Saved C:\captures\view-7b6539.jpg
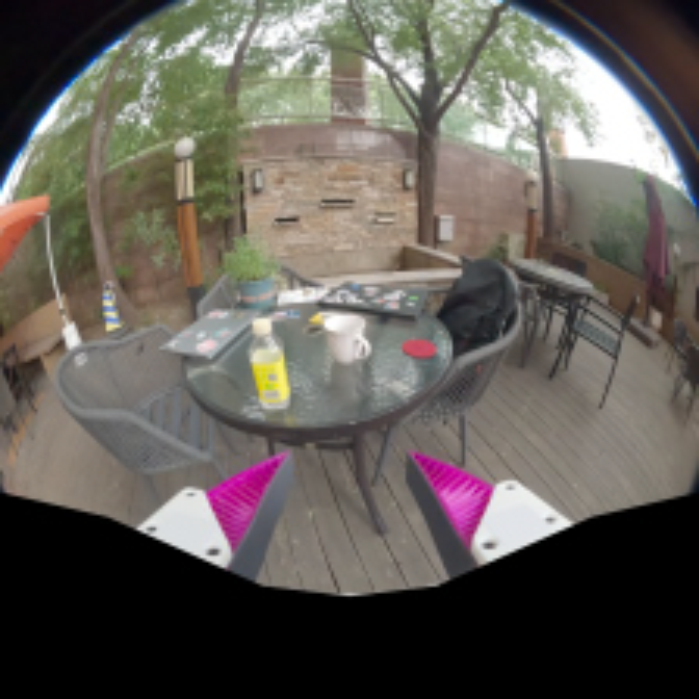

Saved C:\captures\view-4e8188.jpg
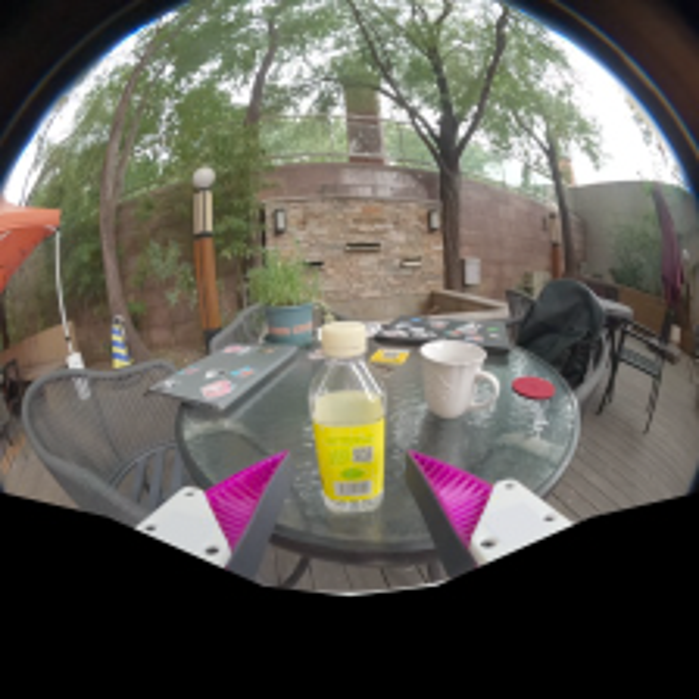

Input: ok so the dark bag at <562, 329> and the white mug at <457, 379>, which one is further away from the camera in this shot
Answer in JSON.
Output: {"answer": "dark bag"}
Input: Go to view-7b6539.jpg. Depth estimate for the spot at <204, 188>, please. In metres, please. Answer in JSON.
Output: {"answer_m": 2.27}
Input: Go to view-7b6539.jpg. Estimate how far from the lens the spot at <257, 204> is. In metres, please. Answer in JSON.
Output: {"answer_m": 3.13}
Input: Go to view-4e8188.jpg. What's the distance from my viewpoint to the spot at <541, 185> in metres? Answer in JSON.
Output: {"answer_m": 3.80}
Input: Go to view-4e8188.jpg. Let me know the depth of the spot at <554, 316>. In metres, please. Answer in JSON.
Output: {"answer_m": 0.71}
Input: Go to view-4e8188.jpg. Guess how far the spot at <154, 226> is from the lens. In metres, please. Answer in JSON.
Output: {"answer_m": 2.43}
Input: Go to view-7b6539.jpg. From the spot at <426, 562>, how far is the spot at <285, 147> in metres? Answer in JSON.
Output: {"answer_m": 4.32}
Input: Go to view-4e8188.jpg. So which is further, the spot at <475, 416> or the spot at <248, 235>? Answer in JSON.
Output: {"answer": "spot at <248, 235>"}
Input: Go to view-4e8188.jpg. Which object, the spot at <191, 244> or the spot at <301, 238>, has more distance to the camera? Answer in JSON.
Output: {"answer": "spot at <301, 238>"}
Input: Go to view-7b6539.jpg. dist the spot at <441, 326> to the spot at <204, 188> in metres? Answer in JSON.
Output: {"answer_m": 2.89}
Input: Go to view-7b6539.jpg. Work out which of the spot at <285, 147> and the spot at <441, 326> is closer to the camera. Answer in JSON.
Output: {"answer": "spot at <441, 326>"}
